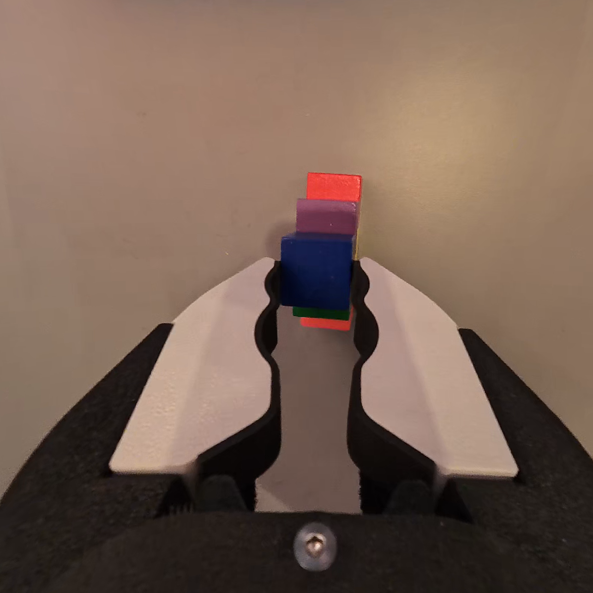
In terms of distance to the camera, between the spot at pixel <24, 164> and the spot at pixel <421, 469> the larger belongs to the spot at pixel <24, 164>.
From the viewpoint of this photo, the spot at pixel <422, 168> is eighteen centimetres away.
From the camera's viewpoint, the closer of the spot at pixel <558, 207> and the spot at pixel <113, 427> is the spot at pixel <113, 427>.
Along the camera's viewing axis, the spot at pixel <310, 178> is seventeen centimetres out.
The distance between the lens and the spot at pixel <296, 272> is thirteen centimetres.
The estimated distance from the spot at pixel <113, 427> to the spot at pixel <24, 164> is twenty-two centimetres.
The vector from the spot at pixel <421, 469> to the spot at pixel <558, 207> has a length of seventeen centimetres.
